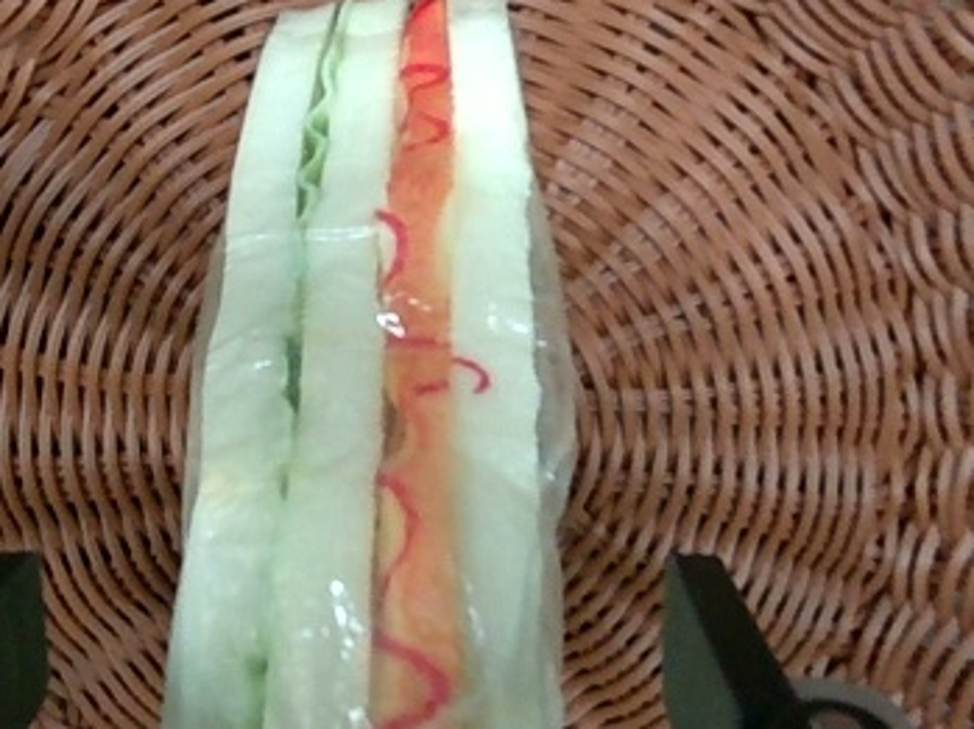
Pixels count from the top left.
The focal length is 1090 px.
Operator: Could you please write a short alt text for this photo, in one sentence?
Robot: A plastic-wrapped item that looks like a layered sandwich, with green and orange fillings, lies on brown woven wicker between two dark gripper fingers.
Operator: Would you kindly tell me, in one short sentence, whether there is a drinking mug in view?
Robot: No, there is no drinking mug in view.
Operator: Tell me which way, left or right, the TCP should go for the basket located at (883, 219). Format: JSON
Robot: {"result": "right"}
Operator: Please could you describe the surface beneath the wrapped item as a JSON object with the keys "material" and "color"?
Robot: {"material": "woven wicker", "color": "reddish-brown"}
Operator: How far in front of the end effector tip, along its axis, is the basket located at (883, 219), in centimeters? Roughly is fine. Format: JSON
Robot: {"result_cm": 8}
